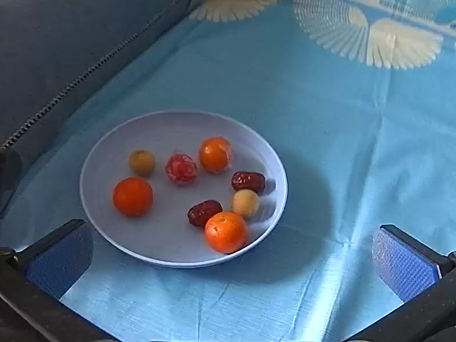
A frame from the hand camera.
Is the x-value of the dark red date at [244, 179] larger than that of the small orange fruit at [132, 197] in the image? yes
With image x growing to the right, if the target is the small orange fruit at [132, 197] and the gripper is at the dark red date, is the error (target x minus gripper x) positive or negative? negative
